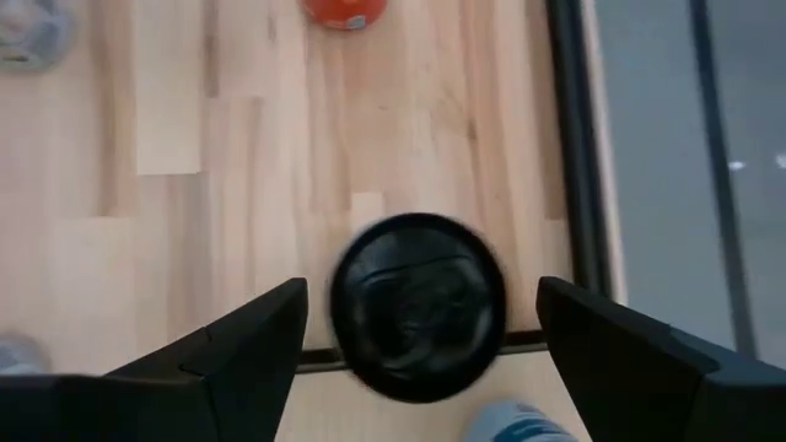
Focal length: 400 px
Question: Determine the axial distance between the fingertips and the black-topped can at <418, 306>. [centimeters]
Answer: 11.8 cm

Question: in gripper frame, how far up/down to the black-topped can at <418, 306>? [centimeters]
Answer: down: 7.9 cm

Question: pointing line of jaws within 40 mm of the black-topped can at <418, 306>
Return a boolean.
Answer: false

